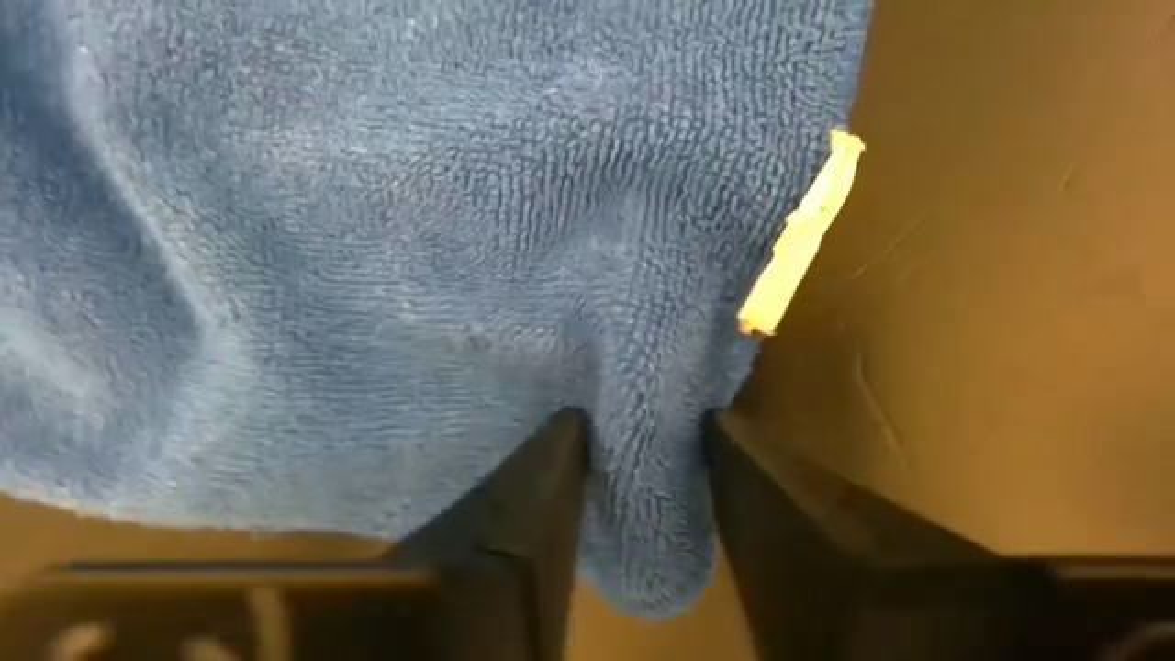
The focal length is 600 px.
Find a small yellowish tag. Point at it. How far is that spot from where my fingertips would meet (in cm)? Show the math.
Where the fingertips would meet: at (647, 440), depth ≈ 11.0 cm
Small yellowish tag: at (810, 221), depth ≈ 9.0 cm
Forward = object depth − fingertip depth = 9.0 − 11.0 = -2.0 cm
Right of the fingertips ≈ 2.3 cm
Down from the fingertips ≈ -3.7 cm
Total distance = √(forward² + right² + down²) = √((-2.0)² + 2.3² + (-3.7)²) = 4.8 cm
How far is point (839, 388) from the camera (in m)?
0.104
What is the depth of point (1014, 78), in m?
0.092
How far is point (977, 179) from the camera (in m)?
0.095
